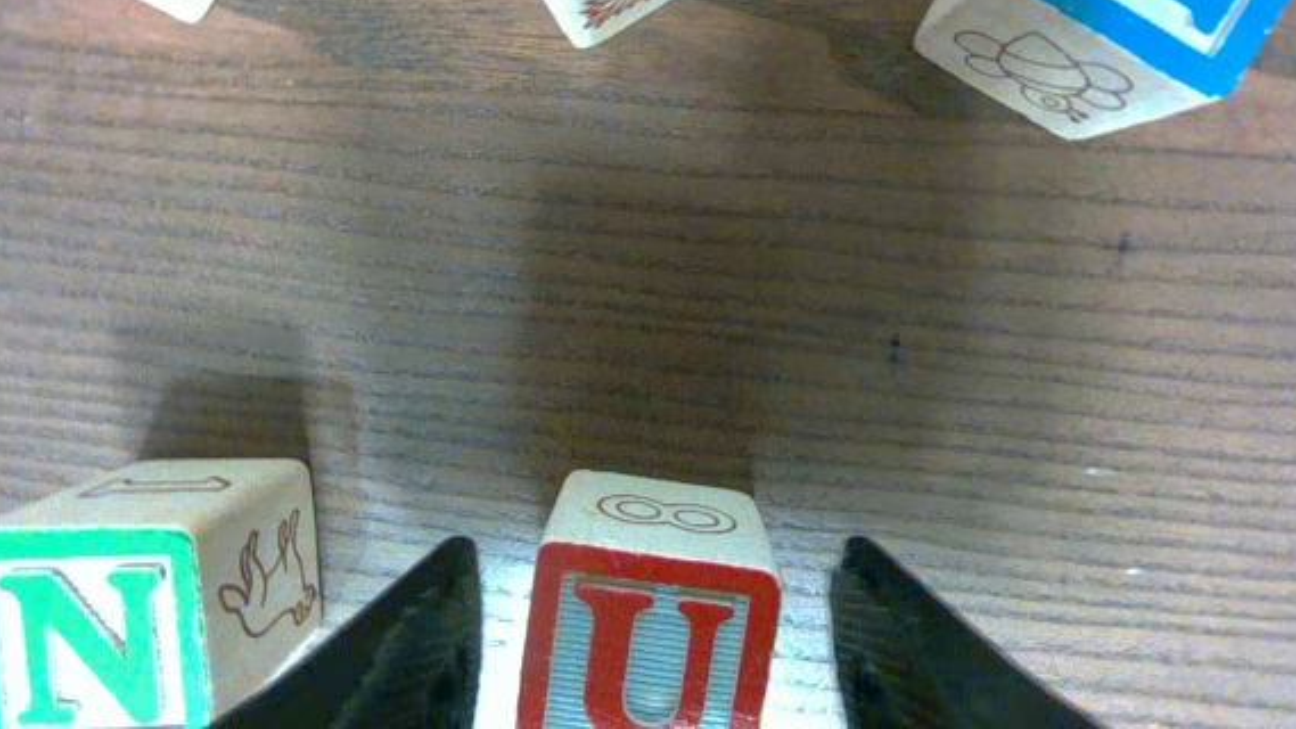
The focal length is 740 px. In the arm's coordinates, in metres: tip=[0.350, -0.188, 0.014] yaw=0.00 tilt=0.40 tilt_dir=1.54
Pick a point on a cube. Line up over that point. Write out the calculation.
Cube: pixel (1108, 7)
Spot straight below the gripper: (642, 581)
Error right in the picture ≈ 0.051 m
Error up in the picture ≈ 0.070 m
Picture right, in the arm's axes = (cos(yaw), sin(yaw)) = (cos(0.00), sin(0.00)) = (1.000, 0.000)
Picture up, in the arm's axes = (-sin(yaw), cos(yaw)) = (0.000, 1.000)
Move = error right × picture right + error up × picture up = 0.051 × (1.000, 0.000) + 0.070 × (0.000, 1.000) = (0.051, 0.070) m
Goal = tip + move = (0.350, -0.188) + (0.051, 0.070) = (0.401, -0.118) m
Distance to move = √(0.051² + 0.070²) = 0.087 m
Lined up before the move (within 0.02 m)? 0.087 ≥ 0.02, so no
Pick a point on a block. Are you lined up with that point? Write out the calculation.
Block: pixel (140, 582)
Spot straight below the gripper: (642, 581)
Error right in the picture ≈ -0.061 m
Error up in the picture ≈ 0.001 m
Picture right, in the arm's axes = (cos(yaw), sin(yaw)) = (cos(0.00), sin(0.00)) = (1.000, 0.000)
Picture up, in the arm's axes = (-sin(yaw), cos(yaw)) = (0.000, 1.000)
Move = error right × picture right + error up × picture up = -0.061 × (1.000, 0.000) + 0.001 × (0.000, 1.000) = (-0.061, 0.001) m
Goal = tip + move = (0.350, -0.188) + (-0.061, 0.001) = (0.289, -0.187) m
Distance to move = √((-0.061)² + 0.001²) = 0.061 m
Lined up (within 0.02 m)? 0.061 ≥ 0.02, so no
